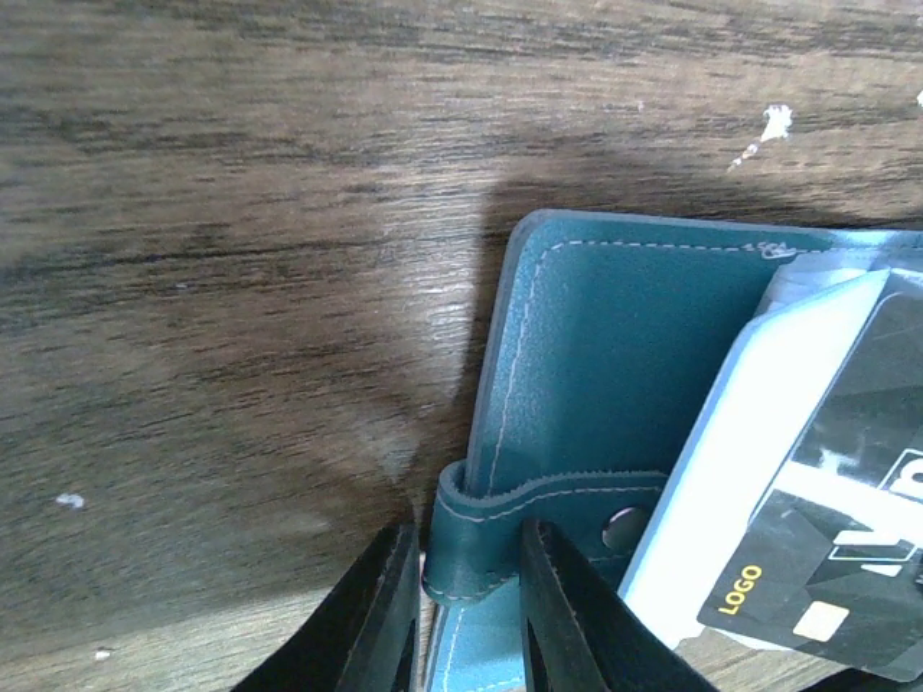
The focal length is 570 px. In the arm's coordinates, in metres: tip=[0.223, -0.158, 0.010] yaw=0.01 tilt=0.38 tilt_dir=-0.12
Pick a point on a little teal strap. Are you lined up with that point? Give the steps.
Little teal strap: at (472, 555)
Where the gripper would land: (471, 556)
Offset right in the picture ~ -0.002 m
Offset up in the picture ~ 0.005 m
Picture right, in the arm's axes = (cos(yaw), sin(yaw)) = (cos(0.01), sin(0.01)) = (1.000, 0.010)
Picture up, in the arm's axes = (-sin(yaw), cos(yaw)) = (-0.010, 1.000)
Move = offset right * picture right + offset up * picture up = -0.002 * (1.000, 0.010) + 0.005 * (-0.010, 1.000) = (-0.002, 0.005) m
Target = tip + move = (0.223, -0.158) + (-0.002, 0.005) = (0.221, -0.153) m
Length of the move = sqrt((-0.002)**2 + 0.005**2) = 0.005 m
Lined up (within 0.02 m)? 0.005 < 0.02, so yes
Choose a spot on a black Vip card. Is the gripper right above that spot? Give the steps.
Black Vip card: at (822, 584)
Where the gripper would land: (471, 556)
Offset right in the picture ~ 0.067 m
Offset up in the picture ~ -0.018 m
Picture right, in the arm's axes = (cos(yaw), sin(yaw)) = (cos(0.01), sin(0.01)) = (1.000, 0.010)
Picture up, in the arm's axes = (-sin(yaw), cos(yaw)) = (-0.010, 1.000)
Move = offset right * picture right + offset up * picture up = 0.067 * (1.000, 0.010) + (-0.018) * (-0.010, 1.000) = (0.067, -0.017) m
Target = tip + move = (0.223, -0.158) + (0.067, -0.017) = (0.290, -0.175) m
Length of the move = sqrt(0.067**2 + (-0.017)**2) = 0.069 m
Lined up (within 0.02 m)? 0.069 >= 0.02, so no
